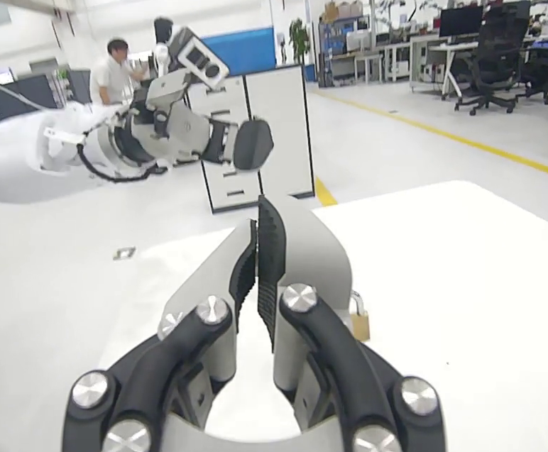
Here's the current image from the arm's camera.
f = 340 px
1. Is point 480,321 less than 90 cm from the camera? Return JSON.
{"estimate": true}
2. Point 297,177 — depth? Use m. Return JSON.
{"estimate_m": 2.439}
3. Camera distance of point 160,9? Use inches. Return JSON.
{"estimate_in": 244.0}
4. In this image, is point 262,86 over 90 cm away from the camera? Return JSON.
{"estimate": true}
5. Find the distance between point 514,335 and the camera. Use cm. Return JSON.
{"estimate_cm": 35.9}
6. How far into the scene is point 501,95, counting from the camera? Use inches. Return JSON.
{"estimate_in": 167.0}
